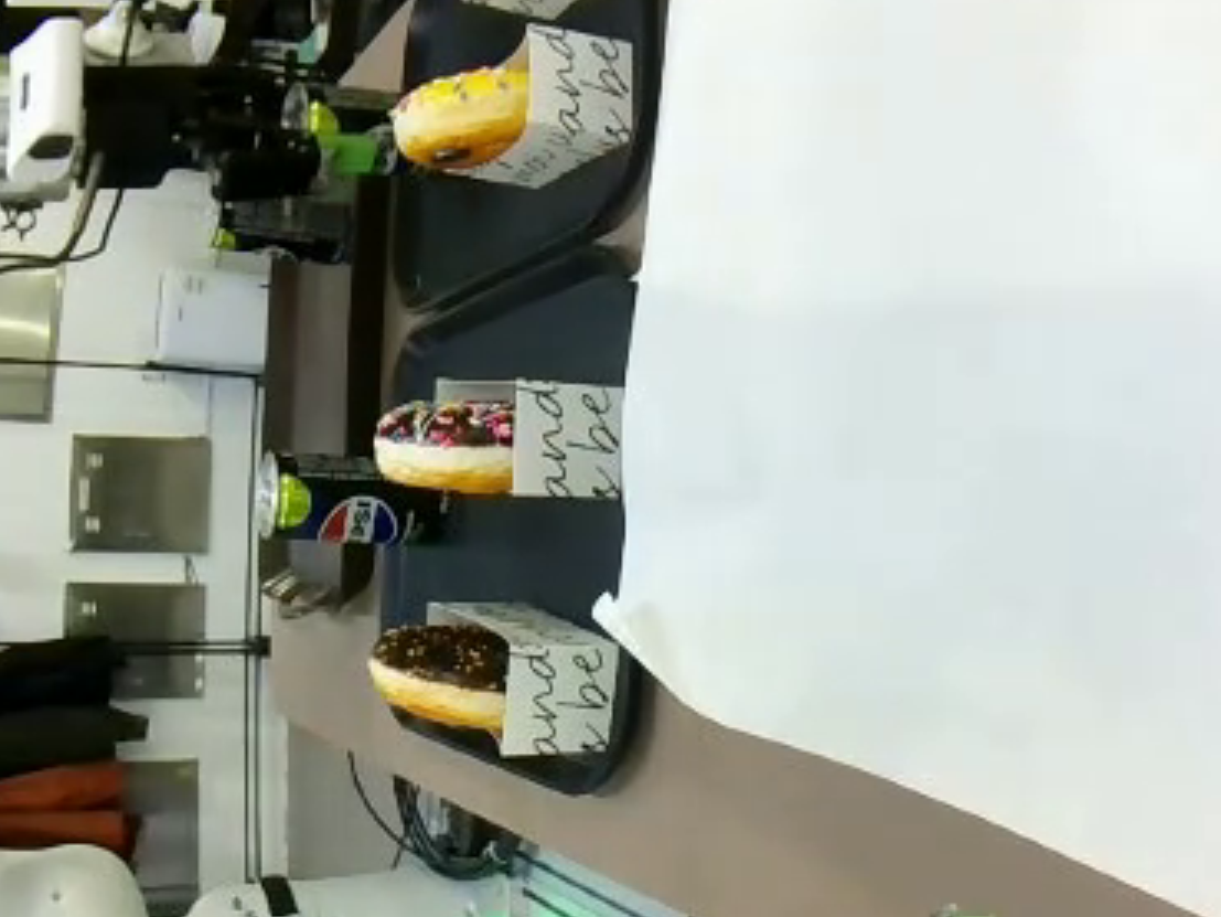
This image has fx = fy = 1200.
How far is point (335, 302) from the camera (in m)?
0.976
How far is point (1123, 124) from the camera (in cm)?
28.3
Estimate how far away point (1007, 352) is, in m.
0.331
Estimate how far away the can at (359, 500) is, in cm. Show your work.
True size ~ 11.8 cm
Edge pixels: (256, 493), (444, 506)
Apparent size = sqrt((444 - 256)**2 + (506 - 493)**2) = 188 px
Distance from the camera = focal length * true size / apparent size = 1200 * 11.8 / 188 = 75.3 cm
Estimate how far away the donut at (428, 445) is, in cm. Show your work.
True size ~ 3.9 cm
Edge pixels: (443, 405), (443, 488)
Apparent size = 488 - 405 = 83 px
Distance from the camera = focal length * true size / apparent size = 1200 * 3.9 / 83 = 56.4 cm
